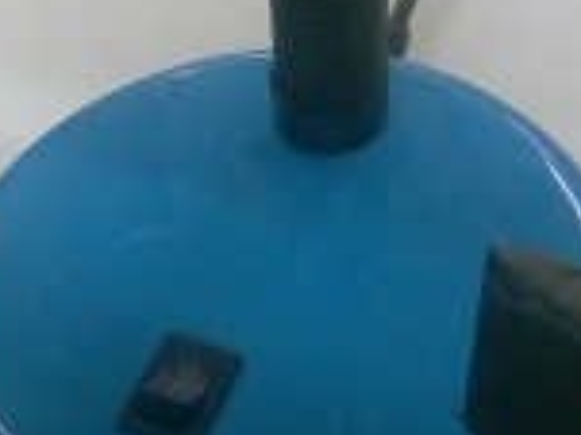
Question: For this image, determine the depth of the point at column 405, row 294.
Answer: About 15.6 cm

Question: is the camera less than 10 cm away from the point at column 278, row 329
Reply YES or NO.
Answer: NO

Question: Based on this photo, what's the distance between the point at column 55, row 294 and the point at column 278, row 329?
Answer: About 4.4 cm

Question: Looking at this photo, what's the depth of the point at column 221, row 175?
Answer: About 17.8 cm

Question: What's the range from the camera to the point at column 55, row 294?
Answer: About 15.7 cm

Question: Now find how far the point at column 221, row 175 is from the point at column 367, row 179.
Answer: About 3.0 cm

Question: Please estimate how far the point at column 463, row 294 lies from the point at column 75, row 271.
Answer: About 7.3 cm

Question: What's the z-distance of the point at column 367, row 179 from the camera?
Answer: About 17.6 cm

